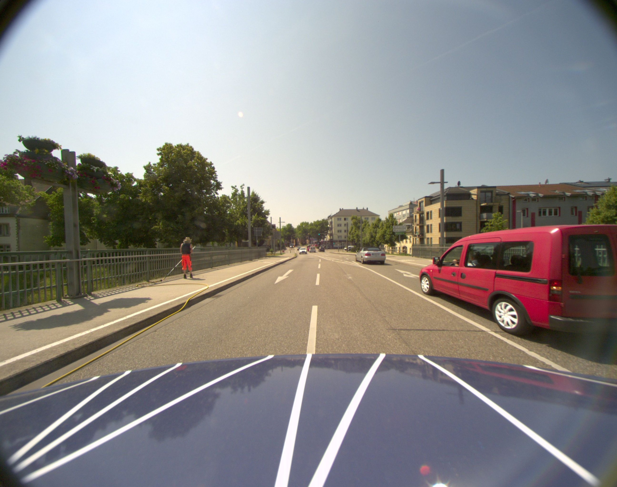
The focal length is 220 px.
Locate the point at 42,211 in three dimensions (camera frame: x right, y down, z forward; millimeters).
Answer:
(-49443, -6419, 40122)

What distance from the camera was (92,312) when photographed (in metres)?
5.21

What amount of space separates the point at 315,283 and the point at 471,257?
5.89 m

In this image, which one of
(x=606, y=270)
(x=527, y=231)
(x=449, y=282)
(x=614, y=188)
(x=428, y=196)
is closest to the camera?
(x=606, y=270)

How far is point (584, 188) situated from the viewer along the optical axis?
3892 centimetres

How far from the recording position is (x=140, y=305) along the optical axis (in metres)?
5.80

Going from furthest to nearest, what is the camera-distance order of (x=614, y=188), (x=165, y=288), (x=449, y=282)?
(x=614, y=188), (x=165, y=288), (x=449, y=282)

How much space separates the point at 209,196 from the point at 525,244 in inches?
1075

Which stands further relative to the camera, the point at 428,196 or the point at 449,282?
the point at 428,196

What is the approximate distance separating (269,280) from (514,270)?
8780mm

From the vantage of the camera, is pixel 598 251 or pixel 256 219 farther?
pixel 256 219

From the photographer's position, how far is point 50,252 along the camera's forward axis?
4144cm

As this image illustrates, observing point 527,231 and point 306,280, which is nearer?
point 306,280

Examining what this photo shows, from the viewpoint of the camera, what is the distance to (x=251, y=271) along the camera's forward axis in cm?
1311

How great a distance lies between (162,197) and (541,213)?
195 ft

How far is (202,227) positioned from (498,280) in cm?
2961

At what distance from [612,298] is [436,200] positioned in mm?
47651

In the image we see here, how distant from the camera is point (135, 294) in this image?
6975 mm

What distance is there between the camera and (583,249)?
263 centimetres

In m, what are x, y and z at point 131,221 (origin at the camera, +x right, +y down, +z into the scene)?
(-23.00, -3.17, 27.92)

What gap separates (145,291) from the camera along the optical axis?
291 inches

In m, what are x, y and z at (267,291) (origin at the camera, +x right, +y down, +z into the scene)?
(-1.55, 1.65, 7.90)

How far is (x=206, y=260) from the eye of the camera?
12748 millimetres
